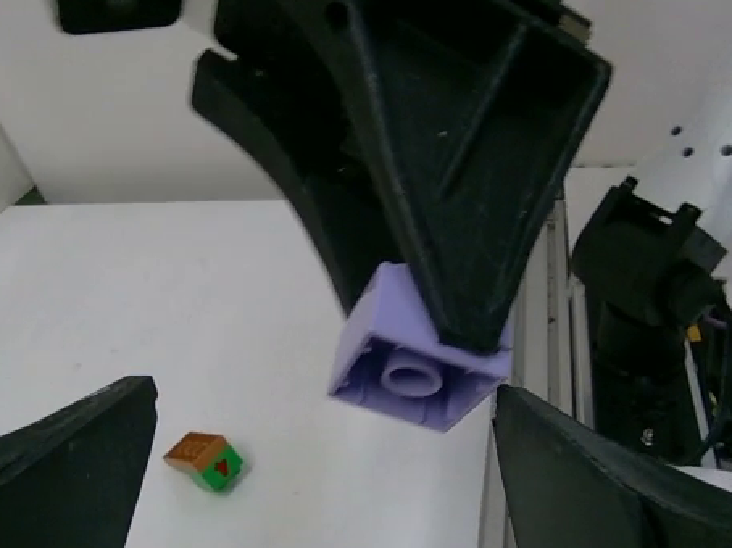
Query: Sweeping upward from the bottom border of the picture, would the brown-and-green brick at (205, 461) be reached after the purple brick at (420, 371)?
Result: no
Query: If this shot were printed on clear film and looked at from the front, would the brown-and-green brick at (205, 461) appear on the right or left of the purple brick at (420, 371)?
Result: left
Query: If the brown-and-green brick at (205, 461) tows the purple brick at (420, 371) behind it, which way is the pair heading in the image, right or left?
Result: left
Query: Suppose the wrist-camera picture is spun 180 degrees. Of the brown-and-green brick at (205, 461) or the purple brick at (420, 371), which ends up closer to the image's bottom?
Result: the purple brick
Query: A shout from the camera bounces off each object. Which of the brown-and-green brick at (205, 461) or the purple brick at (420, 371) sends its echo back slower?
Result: the brown-and-green brick
